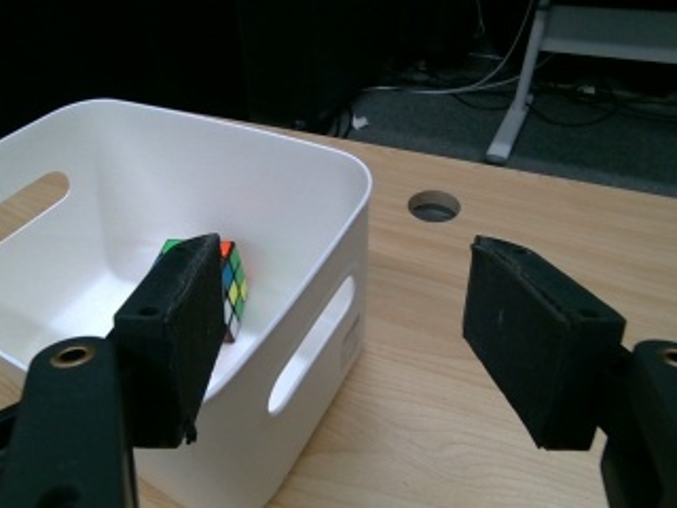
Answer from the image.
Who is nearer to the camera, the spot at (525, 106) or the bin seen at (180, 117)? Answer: bin seen at (180, 117)
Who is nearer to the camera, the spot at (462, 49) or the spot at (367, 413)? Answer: spot at (367, 413)
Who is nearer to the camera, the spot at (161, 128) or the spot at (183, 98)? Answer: spot at (161, 128)
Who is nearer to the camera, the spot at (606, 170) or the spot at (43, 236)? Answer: spot at (43, 236)
